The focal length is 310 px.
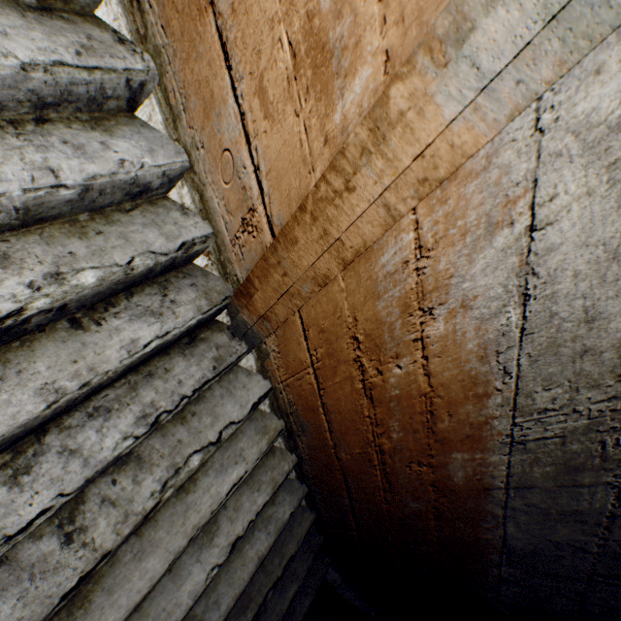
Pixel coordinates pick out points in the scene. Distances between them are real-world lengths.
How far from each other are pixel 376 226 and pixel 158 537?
1.56m

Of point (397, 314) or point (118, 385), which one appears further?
point (118, 385)

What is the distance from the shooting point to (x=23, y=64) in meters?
0.87

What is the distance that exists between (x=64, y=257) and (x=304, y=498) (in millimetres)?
2080

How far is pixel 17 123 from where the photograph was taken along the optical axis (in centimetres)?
95

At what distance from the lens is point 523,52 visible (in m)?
0.59

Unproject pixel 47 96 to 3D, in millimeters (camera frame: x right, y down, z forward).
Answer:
(-816, -662, 961)

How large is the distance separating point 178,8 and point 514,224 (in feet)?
3.99

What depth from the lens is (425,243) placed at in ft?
2.97

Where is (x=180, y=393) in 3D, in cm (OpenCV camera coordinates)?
(-57, 36, 136)

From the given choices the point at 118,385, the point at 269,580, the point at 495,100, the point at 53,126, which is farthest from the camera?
the point at 269,580

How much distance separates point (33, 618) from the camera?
971mm

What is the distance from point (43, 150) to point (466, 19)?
118cm

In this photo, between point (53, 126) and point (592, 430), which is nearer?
point (592, 430)

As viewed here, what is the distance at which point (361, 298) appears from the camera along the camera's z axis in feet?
3.70

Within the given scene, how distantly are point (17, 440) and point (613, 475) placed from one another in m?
1.83

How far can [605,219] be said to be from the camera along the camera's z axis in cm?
67

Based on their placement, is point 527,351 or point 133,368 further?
point 133,368

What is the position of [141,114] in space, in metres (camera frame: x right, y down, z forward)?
(-0.67, -0.77, 1.22)

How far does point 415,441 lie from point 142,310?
1.26 metres

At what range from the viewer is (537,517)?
1.15m

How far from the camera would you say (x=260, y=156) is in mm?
1082

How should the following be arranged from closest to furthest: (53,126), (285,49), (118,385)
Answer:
(285,49)
(53,126)
(118,385)
